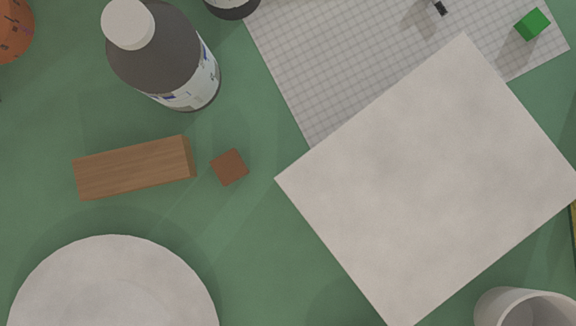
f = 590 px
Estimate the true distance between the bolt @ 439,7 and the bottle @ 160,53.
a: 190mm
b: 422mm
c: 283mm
c
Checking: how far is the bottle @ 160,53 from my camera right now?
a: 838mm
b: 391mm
b
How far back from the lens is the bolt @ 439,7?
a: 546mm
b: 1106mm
a
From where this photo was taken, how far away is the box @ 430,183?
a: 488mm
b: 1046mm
a
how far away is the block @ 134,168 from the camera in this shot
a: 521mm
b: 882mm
a
